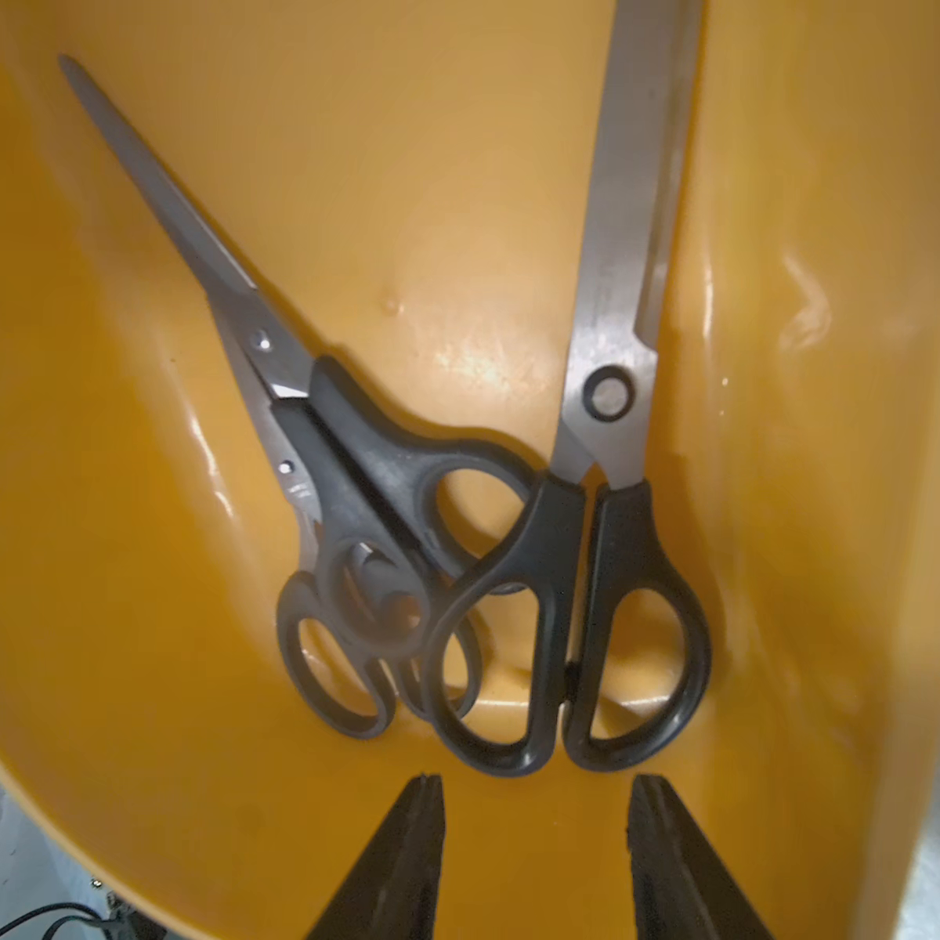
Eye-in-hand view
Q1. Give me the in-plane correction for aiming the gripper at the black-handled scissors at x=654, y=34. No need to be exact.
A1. 0.02 m to the right / 0.11 m up

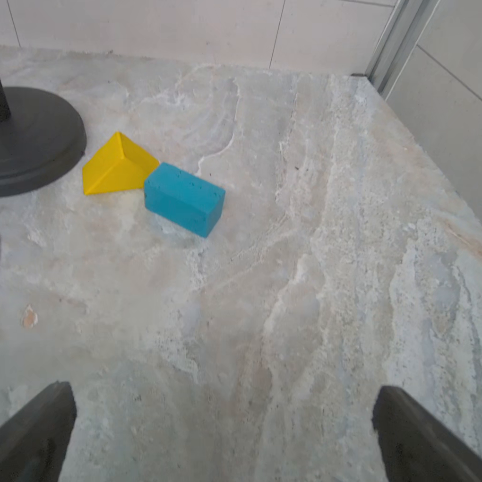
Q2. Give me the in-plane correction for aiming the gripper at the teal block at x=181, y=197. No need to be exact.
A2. 0.03 m to the left / 0.00 m up

